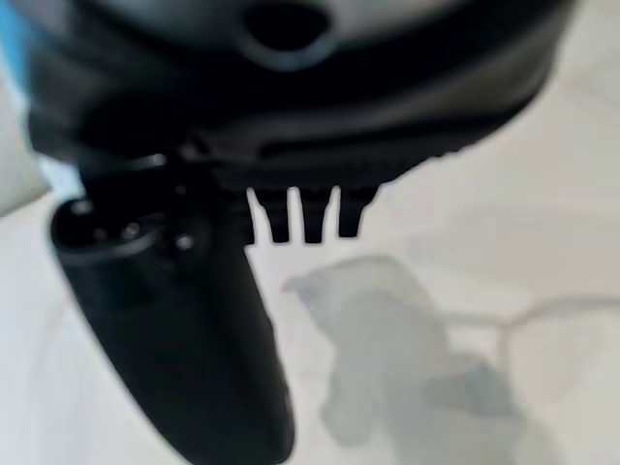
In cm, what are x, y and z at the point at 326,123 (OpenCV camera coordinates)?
(0.4, -2.3, 5.6)

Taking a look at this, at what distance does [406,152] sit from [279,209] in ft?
0.207

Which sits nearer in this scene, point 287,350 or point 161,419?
point 161,419

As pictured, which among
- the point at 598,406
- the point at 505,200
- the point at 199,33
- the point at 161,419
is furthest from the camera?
the point at 505,200

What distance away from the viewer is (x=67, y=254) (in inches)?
2.25

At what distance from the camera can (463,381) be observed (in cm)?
22.1

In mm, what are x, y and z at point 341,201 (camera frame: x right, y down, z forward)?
(17, -21, 148)

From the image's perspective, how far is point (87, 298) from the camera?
0.199ft

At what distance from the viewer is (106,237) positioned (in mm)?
60

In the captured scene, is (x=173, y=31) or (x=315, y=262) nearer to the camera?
(x=173, y=31)

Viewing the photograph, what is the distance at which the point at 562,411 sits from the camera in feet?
0.647

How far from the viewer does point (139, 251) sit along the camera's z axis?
58 millimetres

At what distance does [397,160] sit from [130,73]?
0.182ft

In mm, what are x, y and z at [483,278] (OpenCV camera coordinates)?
(146, 30, 243)

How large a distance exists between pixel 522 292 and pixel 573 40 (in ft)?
0.914

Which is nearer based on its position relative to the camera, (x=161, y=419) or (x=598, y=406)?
(x=161, y=419)

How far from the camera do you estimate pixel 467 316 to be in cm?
23.6

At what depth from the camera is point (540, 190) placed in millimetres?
253

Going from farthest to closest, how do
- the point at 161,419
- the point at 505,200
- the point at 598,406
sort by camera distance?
1. the point at 505,200
2. the point at 598,406
3. the point at 161,419

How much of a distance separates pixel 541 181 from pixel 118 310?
0.319 metres

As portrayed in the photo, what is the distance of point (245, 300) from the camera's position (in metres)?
0.079

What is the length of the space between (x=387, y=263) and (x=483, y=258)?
8.1cm
